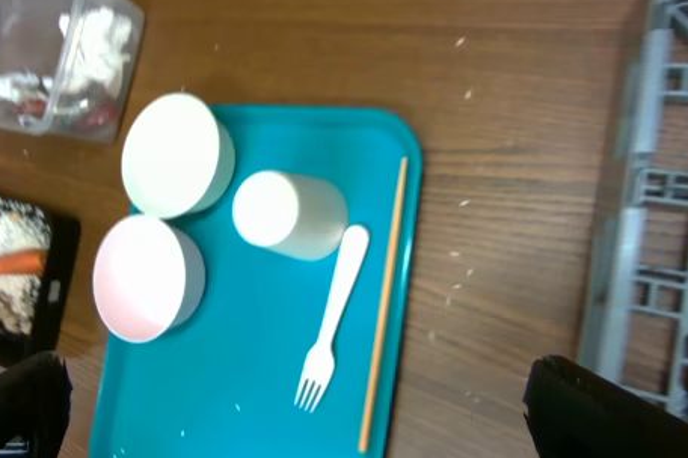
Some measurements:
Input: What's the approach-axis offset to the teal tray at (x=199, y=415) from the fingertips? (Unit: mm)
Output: 266 mm
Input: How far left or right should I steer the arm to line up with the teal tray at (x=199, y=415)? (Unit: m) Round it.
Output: Left: 0.09 m
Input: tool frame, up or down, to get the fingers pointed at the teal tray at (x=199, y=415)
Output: Down
